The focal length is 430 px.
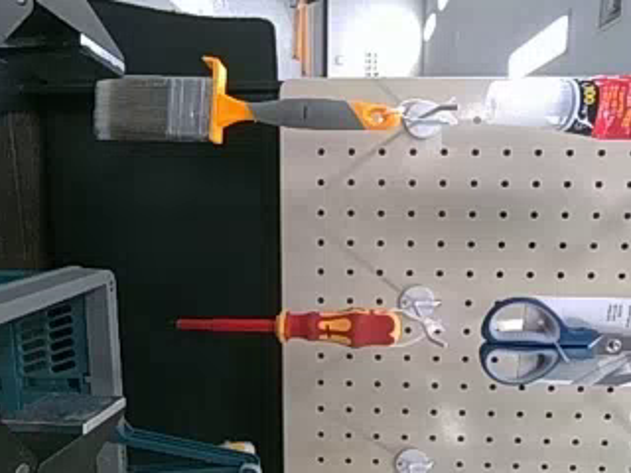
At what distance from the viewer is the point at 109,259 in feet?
1.499

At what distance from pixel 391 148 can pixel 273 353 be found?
0.794 ft

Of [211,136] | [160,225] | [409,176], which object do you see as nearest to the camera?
[211,136]

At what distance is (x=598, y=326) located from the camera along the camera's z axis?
32.2 centimetres

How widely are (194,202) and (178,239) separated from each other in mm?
42

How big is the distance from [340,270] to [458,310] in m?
0.122

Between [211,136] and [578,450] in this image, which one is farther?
[578,450]

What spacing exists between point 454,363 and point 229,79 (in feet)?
1.235

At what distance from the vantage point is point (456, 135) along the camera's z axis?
1.291 feet

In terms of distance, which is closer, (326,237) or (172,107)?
(172,107)

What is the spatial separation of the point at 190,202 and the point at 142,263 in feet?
0.272

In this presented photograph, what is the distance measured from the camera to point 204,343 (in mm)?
459

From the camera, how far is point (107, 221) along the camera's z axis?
452 mm

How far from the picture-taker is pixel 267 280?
44.3cm

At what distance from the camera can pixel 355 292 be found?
422mm

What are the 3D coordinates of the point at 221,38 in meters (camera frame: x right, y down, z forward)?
(-0.099, -0.211, 0.459)

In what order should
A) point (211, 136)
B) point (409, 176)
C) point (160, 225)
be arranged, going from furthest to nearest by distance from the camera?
point (160, 225)
point (409, 176)
point (211, 136)

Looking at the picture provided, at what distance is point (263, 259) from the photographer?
0.441m

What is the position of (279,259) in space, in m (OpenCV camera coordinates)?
(-0.037, 0.023, 0.439)

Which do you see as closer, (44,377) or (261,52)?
(44,377)

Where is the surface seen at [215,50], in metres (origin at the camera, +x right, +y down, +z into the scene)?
(-0.105, -0.198, 0.459)

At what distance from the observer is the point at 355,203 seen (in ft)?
1.351

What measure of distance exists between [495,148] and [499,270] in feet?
0.382
